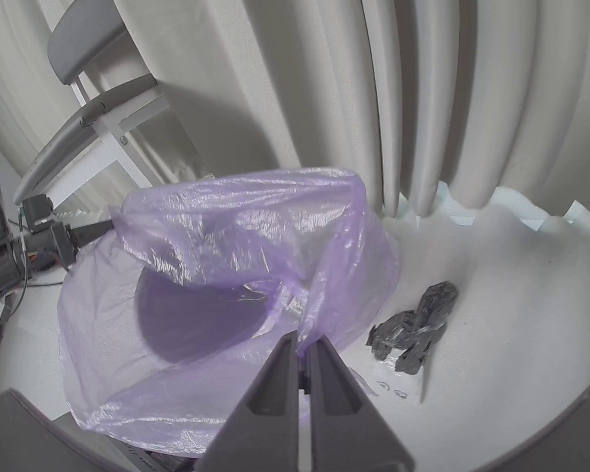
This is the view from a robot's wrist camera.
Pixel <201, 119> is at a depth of 0.41 meters.
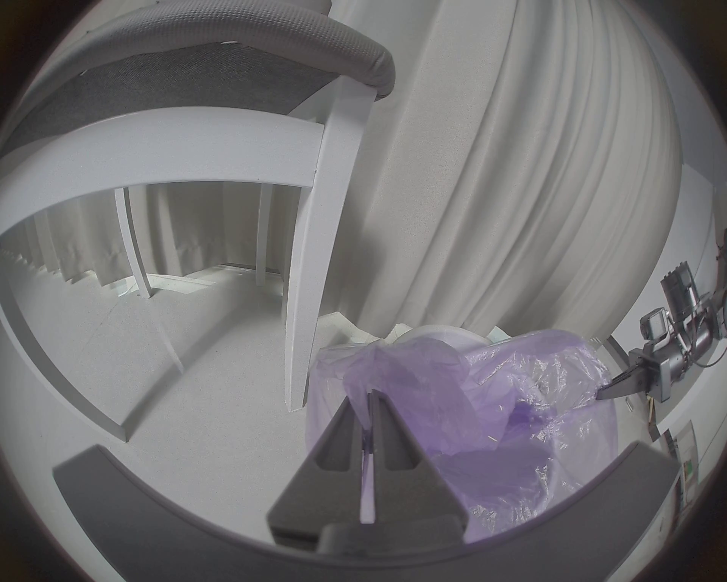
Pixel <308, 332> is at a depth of 0.19 meters.
